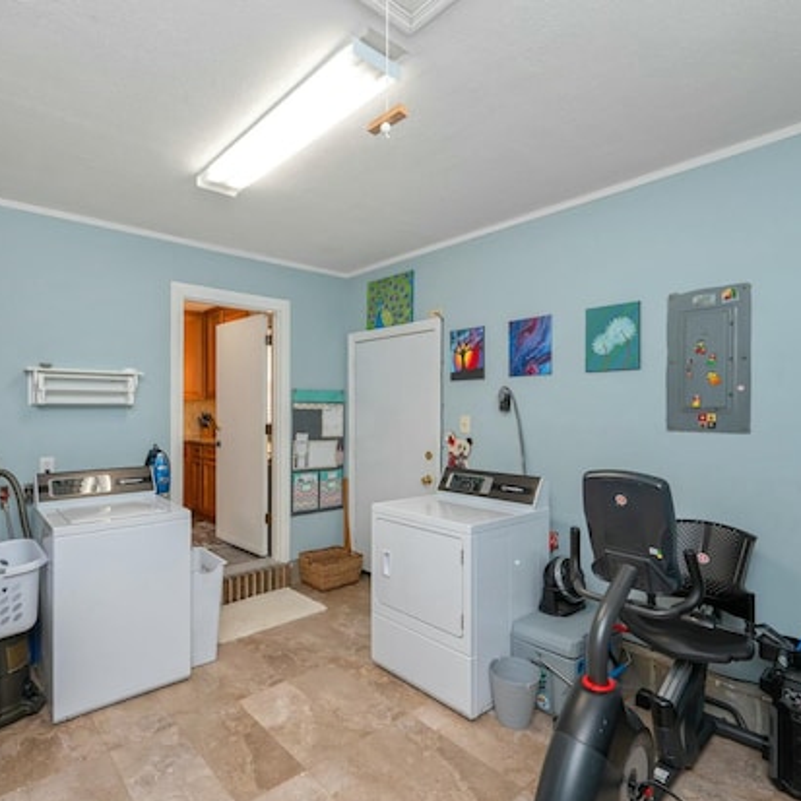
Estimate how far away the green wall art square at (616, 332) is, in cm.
264.6
